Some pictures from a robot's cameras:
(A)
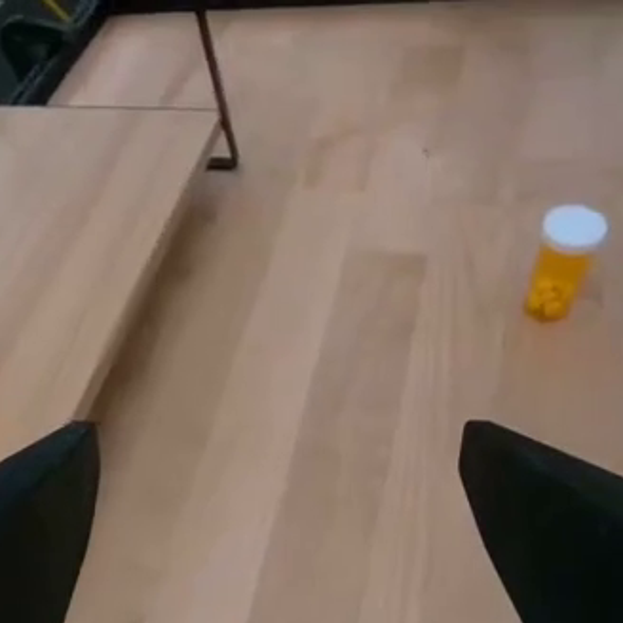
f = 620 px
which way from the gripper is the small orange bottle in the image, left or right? right
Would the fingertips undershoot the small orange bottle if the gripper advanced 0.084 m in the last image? Yes.
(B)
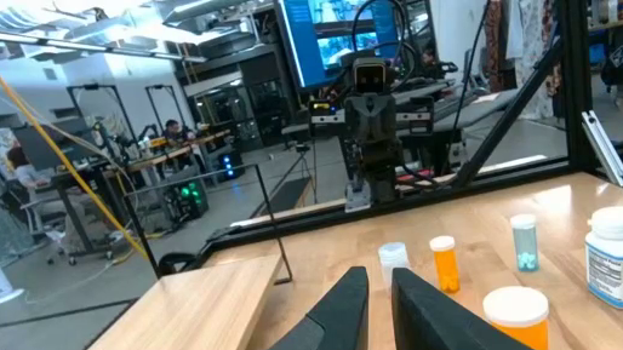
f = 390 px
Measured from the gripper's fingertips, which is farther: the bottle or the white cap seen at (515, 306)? bottle
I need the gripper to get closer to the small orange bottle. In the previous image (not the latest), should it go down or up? up
